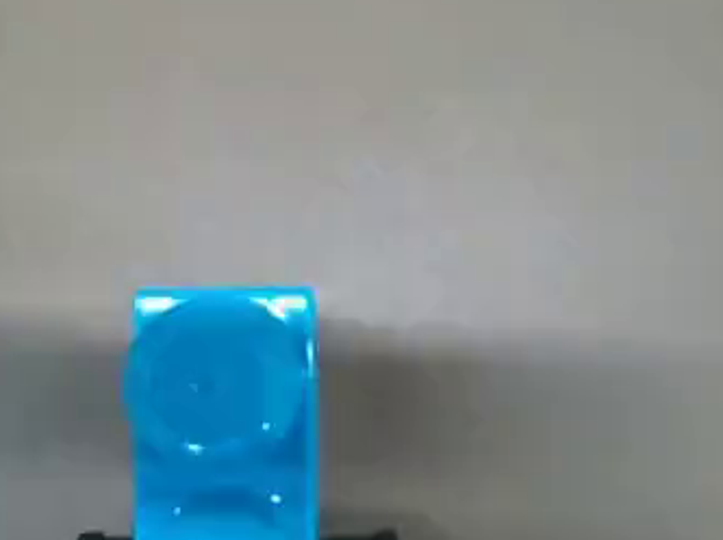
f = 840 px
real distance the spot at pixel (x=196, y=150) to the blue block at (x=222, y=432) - 11.6 centimeters.
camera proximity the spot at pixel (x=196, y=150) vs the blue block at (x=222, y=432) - The blue block at (x=222, y=432).
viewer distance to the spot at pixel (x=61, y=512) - 20.8 centimeters.
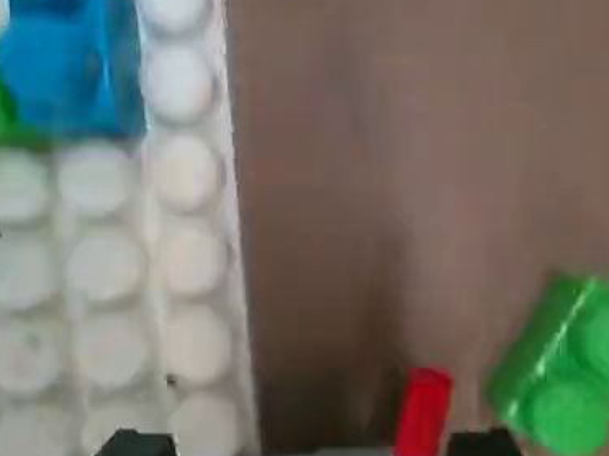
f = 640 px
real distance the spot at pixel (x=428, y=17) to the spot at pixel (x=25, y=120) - 15.8 centimeters.
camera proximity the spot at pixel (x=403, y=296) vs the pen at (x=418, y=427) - The pen at (x=418, y=427).
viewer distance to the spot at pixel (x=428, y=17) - 26.0 centimeters.
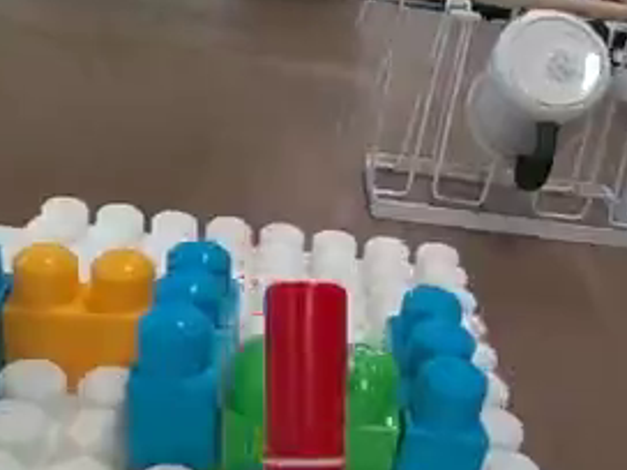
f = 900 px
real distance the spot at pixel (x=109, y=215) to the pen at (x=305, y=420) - 41.8 centimeters.
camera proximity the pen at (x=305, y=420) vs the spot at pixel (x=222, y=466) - The pen at (x=305, y=420).
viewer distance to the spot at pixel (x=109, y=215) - 52.7 centimeters.
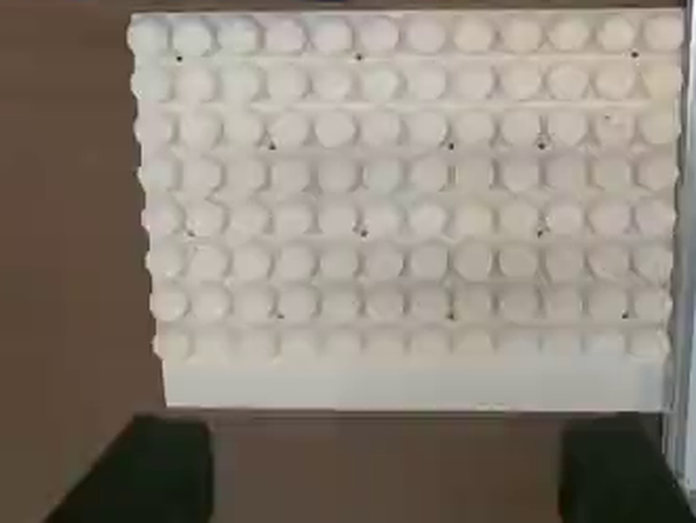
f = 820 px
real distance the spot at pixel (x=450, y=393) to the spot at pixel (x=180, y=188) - 25.0 centimeters.
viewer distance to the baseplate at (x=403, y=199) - 56.6 centimeters.
